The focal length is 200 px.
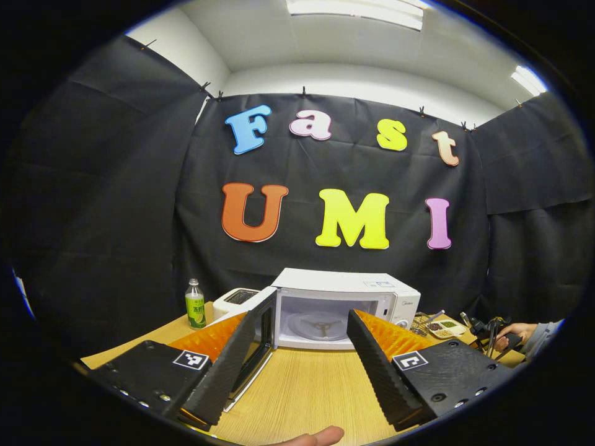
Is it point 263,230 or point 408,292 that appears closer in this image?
point 408,292

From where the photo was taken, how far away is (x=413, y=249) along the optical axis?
32.44 inches

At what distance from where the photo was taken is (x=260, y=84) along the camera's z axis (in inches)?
41.33

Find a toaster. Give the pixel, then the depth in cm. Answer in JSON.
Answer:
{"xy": [234, 301], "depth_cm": 49.6}

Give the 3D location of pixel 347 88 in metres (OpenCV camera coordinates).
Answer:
(0.313, -1.015, 0.992)

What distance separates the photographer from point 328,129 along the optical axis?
0.94 m

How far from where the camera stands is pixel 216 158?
91.0 cm

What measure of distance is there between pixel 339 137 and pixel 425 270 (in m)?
0.89

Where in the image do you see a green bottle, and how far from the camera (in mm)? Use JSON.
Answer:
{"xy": [196, 305], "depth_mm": 488}

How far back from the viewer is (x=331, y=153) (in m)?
0.92

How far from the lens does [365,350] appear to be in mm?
90

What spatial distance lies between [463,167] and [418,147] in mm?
341

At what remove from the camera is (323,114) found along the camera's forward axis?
3.112 ft

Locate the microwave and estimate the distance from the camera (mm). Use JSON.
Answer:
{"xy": [346, 298], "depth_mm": 452}

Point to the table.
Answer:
(309, 390)

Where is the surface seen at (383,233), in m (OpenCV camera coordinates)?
(0.399, 0.057, 0.852)

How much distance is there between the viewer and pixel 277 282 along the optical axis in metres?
0.51

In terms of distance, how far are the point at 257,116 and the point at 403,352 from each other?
1.20 metres

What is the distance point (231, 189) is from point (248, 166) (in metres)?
0.16

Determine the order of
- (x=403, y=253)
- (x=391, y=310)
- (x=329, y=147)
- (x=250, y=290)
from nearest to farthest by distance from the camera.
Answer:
(x=391, y=310) < (x=250, y=290) < (x=403, y=253) < (x=329, y=147)

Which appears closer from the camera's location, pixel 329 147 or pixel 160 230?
pixel 160 230
